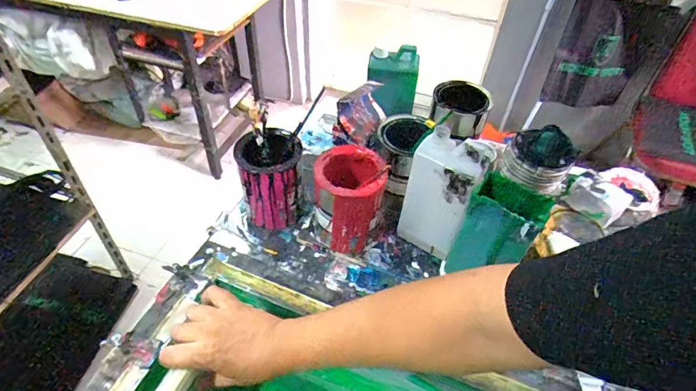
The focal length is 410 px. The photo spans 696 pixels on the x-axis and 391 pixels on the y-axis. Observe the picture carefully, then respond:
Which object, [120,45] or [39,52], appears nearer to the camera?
[120,45]

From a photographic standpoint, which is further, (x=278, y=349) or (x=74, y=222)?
(x=74, y=222)

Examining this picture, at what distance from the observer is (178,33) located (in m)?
1.533

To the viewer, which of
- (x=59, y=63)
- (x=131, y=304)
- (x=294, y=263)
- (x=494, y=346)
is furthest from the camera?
(x=59, y=63)

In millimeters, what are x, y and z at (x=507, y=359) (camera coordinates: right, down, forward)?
(132, 136, 340)

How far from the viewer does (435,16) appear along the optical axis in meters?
2.170

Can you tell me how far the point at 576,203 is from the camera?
0.816 m

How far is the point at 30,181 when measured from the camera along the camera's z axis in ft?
3.936

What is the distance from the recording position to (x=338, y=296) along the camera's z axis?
655mm

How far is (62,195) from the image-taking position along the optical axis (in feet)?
4.002

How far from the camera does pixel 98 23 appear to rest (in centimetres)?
166.3

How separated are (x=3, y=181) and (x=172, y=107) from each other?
2.480 ft

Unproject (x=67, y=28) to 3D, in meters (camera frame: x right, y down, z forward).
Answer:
(-1.130, -0.674, 1.655)

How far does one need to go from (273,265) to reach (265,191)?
4.90 inches

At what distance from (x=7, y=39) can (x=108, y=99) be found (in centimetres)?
52.8

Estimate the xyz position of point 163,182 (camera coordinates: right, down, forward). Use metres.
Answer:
(-0.909, -0.065, 2.020)

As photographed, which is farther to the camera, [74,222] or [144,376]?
[74,222]

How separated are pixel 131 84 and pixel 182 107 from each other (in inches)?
9.68

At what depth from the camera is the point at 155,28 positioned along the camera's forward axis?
1.515 metres

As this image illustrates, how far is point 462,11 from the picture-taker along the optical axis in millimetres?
2040

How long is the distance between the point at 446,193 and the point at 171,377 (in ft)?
1.355

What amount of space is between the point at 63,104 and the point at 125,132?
0.324 metres

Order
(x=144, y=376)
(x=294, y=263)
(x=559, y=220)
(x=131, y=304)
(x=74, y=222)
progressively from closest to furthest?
(x=144, y=376), (x=294, y=263), (x=559, y=220), (x=74, y=222), (x=131, y=304)
